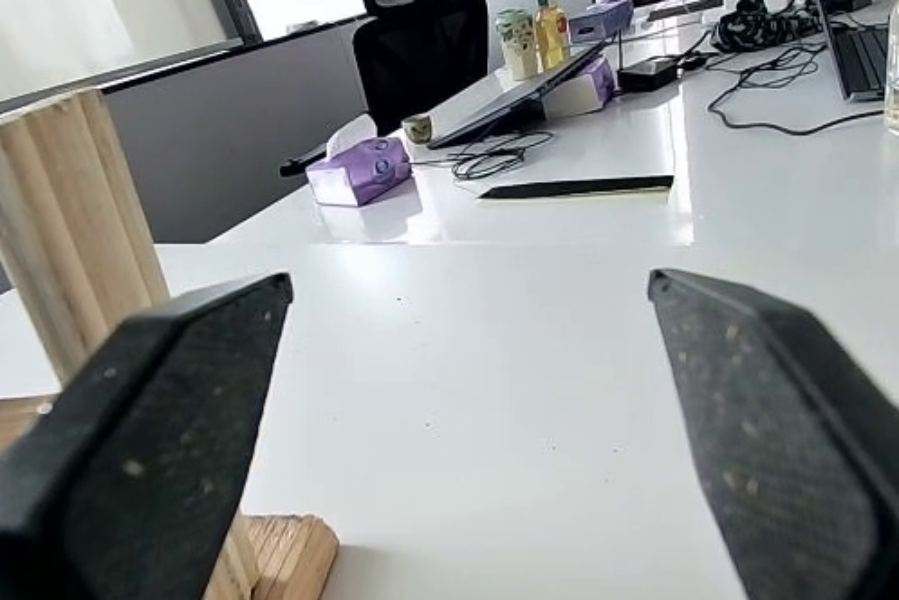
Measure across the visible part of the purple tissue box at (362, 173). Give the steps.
Physical span ≈ 14.2 cm
Endpoints: (315, 196), (404, 153)
Span in pixels = √((404 − 315)² + (196 − 153)²) = 99 px
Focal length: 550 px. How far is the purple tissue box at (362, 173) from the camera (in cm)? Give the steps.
Depth = focal length × physical span / span in pixels = 550 × 14.2 / 99 = 78.9 cm
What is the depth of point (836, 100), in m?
0.654
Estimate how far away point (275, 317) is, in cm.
9.7
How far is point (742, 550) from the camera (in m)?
0.072
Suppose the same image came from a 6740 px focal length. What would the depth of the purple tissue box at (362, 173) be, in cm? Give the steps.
Depth = focal length × physical span / span in pixels = 6740 × 14.2 / 99 = 966.7 cm
